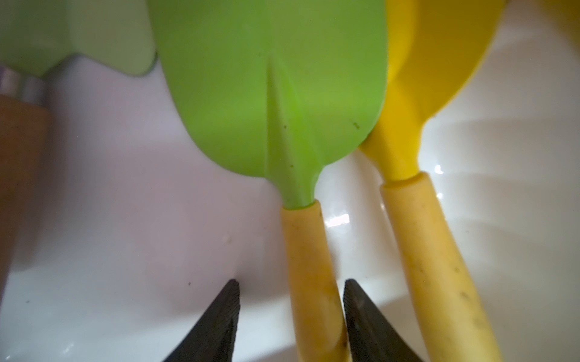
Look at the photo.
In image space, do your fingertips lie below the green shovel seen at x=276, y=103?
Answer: yes
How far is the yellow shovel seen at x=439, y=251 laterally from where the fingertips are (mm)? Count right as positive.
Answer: +49
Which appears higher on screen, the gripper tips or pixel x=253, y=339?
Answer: the gripper tips
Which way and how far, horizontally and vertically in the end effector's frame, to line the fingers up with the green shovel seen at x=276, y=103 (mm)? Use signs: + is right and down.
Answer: [-5, -78]
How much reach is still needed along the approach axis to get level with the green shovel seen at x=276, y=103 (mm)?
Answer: 8
